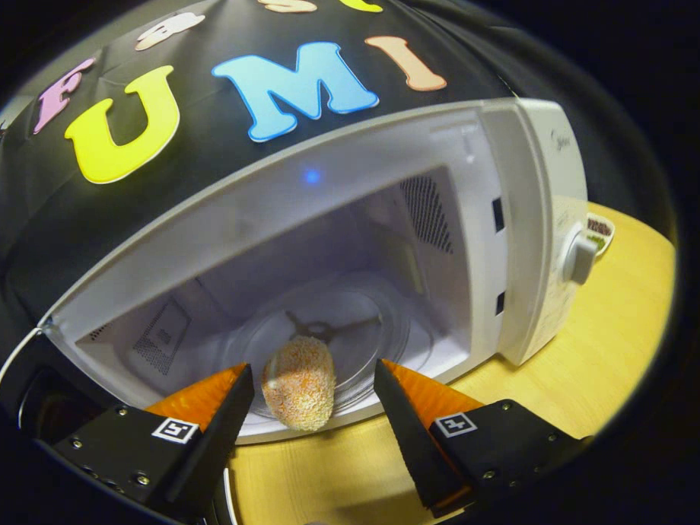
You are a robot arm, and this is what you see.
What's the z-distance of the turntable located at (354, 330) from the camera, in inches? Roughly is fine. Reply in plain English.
It's roughly 10 inches from the lens.
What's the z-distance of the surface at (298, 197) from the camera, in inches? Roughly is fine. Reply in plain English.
It's roughly 3 inches from the lens.
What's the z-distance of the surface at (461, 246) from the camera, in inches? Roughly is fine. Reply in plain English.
It's roughly 5 inches from the lens.
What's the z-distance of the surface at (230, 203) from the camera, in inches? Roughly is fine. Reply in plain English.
It's roughly 3 inches from the lens.
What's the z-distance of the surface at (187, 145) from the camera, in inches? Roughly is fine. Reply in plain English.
It's roughly 15 inches from the lens.
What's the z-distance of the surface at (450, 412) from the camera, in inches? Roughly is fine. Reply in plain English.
It's roughly 3 inches from the lens.
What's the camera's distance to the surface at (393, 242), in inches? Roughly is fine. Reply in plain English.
It's 10 inches away.
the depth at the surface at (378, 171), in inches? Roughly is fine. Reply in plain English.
I'd estimate 4 inches.
